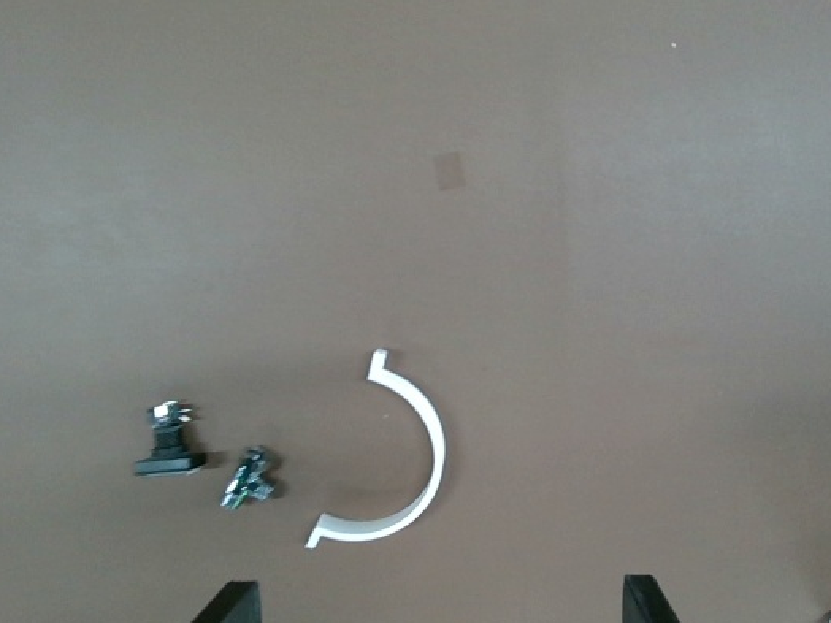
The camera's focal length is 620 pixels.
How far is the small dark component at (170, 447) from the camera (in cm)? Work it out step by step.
Actual span ~ 6.4 cm
Opposite edges: (170, 401), (170, 473)
Span in the image = 473 - 401 = 72 px
Distance from the camera = focal length * actual span / span in the image = 620 * 6.4 / 72 = 55.1 cm
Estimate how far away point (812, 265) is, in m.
0.54
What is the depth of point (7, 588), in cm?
58.5
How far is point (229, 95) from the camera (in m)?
0.51
